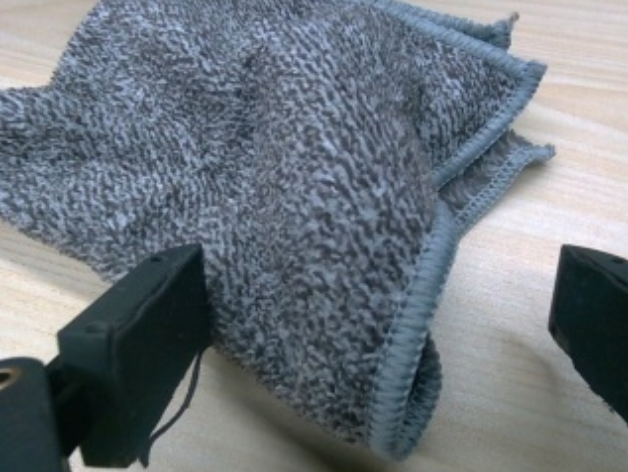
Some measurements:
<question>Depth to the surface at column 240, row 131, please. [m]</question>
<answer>Estimated at 0.104 metres.</answer>
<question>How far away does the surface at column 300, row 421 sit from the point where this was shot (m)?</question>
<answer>I'd say 0.099 metres.</answer>
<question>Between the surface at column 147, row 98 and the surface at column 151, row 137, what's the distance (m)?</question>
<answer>It comes to 0.015 metres.</answer>
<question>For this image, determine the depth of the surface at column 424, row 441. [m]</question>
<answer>Looks like 0.093 metres.</answer>
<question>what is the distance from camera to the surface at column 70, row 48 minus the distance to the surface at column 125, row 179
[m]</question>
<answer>The surface at column 70, row 48 sits 0.020 metres further back.</answer>
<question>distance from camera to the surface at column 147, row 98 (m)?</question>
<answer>0.116 metres from the camera.</answer>
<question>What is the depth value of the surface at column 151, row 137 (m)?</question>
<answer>Somewhere near 0.108 metres.</answer>
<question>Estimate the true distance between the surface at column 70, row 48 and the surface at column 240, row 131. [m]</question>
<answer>Approximately 0.061 metres.</answer>
